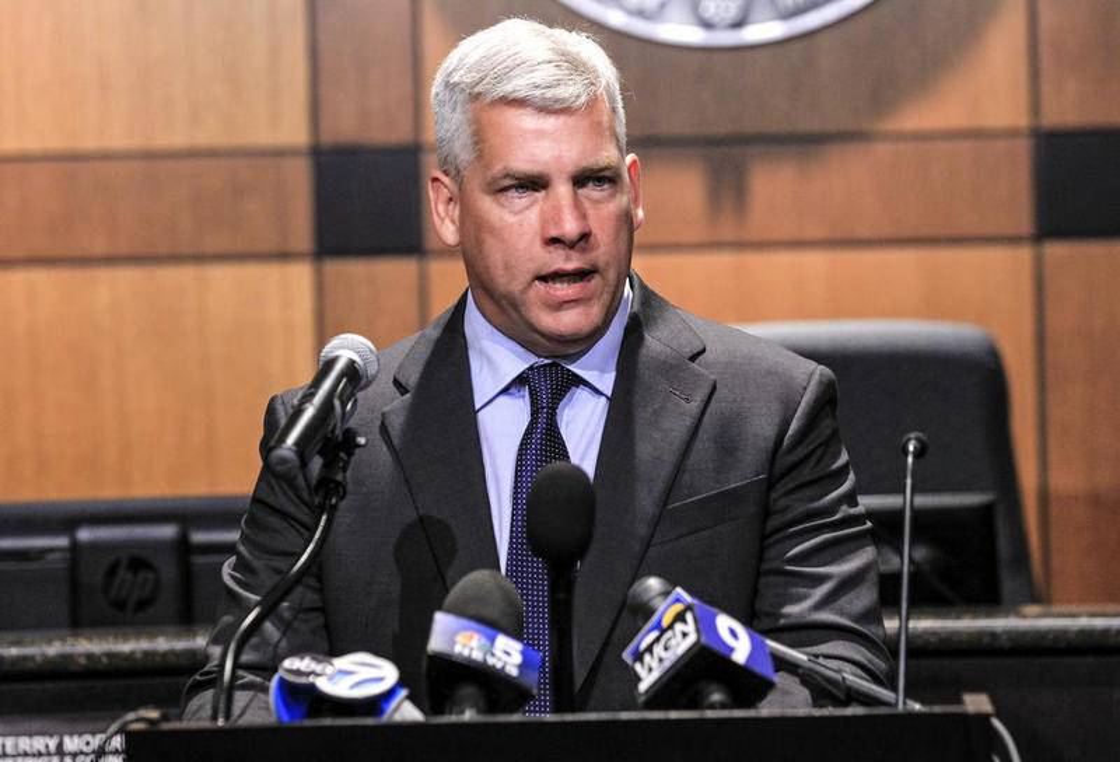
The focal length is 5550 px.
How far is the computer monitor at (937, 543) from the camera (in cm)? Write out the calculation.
Opposite edges: (877, 550), (998, 550)
True size across the line of sight ≈ 10.1 cm
Size in pixels = 998 - 877 = 121 px
Depth = focal length * true size / size in pixels = 5550 * 10.1 / 121 = 463.3 cm
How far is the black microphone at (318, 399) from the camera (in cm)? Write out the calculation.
Opposite edges: (362, 336), (283, 478)
True size across the line of sight ≈ 11.6 cm
Size in pixels = sqrt((362 - 283)^2 + (478 - 336)^2) = 162 px
Depth = focal length * true size / size in pixels = 5550 * 11.6 / 162 = 397.4 cm
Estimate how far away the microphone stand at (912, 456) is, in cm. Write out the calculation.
Opposite edges: (914, 432), (907, 708)
True size across the line of sight ≈ 20.5 cm
Size in pixels = sqrt((914 - 907)^2 + (708 - 432)^2) = 276 px
Depth = focal length * true size / size in pixels = 5550 * 20.5 / 276 = 412.2 cm
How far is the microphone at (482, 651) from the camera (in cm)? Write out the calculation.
Opposite edges: (481, 569), (481, 716)
True size across the line of sight ≈ 10.1 cm
Size in pixels = 716 - 569 = 147 px
Depth = focal length * true size / size in pixels = 5550 * 10.1 / 147 = 381.3 cm
